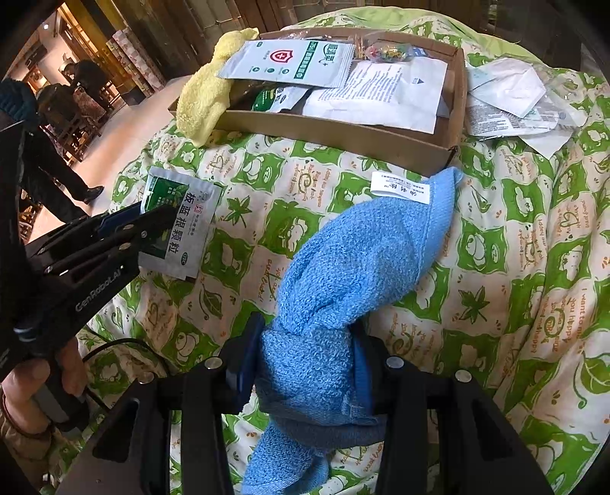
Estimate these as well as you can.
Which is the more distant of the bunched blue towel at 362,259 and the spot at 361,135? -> spot at 361,135
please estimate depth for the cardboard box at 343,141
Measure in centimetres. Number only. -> 15.8
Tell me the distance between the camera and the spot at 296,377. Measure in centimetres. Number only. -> 8.2
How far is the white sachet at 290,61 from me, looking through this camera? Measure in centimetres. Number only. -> 16.3
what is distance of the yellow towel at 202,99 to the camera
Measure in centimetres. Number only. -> 16.4
